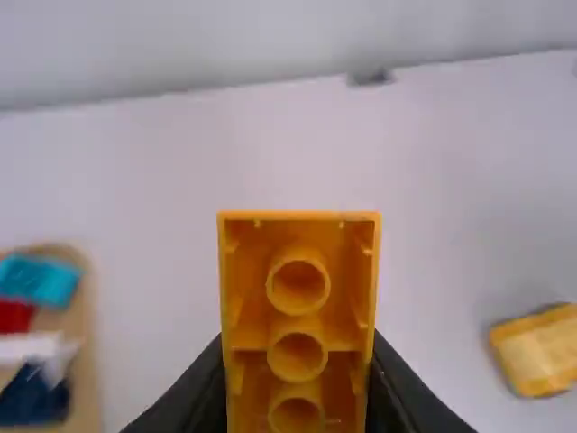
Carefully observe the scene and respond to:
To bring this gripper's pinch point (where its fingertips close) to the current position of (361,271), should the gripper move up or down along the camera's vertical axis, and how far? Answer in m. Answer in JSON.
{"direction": "up", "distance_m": 0.024}

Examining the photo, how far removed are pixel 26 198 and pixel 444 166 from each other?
0.441 metres

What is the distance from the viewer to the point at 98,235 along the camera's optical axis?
32.2cm

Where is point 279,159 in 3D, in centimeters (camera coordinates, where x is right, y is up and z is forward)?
(-1.9, 6.7, 39.0)

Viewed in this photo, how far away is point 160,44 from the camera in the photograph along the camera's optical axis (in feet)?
1.317

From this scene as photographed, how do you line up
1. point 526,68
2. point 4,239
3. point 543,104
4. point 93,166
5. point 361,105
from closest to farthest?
point 4,239 < point 93,166 < point 361,105 < point 543,104 < point 526,68

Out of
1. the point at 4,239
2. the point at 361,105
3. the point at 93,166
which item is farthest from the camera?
the point at 361,105

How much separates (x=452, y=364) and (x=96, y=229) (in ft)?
1.107

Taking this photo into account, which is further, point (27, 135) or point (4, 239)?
point (27, 135)

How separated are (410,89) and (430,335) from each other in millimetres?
330

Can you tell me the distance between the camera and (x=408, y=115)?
0.450 m

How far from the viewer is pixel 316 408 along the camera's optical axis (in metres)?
0.076

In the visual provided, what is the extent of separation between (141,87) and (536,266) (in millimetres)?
493

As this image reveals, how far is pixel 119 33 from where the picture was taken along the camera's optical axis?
379 mm

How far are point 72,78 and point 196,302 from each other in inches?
12.25

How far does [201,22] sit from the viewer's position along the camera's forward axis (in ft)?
1.292

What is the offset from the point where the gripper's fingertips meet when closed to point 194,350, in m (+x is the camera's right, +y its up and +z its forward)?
(-0.082, -0.069, 0.184)

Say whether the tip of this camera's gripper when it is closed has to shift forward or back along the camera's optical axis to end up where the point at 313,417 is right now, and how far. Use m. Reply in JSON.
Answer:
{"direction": "back", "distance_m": 0.018}

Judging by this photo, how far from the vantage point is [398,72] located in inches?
19.50

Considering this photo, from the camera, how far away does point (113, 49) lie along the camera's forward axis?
0.391 m

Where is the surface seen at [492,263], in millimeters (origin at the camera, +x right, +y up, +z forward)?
(195, -43, 346)

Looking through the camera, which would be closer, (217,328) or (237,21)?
(217,328)

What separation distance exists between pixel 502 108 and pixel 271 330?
52.4 centimetres

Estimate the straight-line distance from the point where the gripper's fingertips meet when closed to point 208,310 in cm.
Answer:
21.9

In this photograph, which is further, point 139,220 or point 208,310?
point 139,220

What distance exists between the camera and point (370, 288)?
0.069 metres

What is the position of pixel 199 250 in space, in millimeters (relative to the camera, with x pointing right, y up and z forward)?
(-89, -28, 324)
